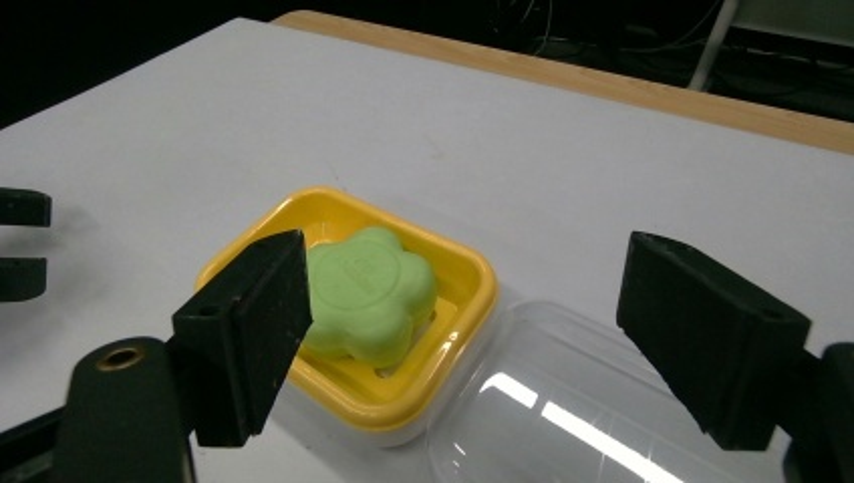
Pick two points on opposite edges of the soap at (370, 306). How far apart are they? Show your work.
Real span ≈ 6.6 cm
Edge pixels: (369, 367), (372, 226)
Apparent span = √((372 − 369)² + (367 − 226)²) = 141 px
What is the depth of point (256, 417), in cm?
7.1
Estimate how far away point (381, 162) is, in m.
0.32
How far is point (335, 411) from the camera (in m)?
0.17
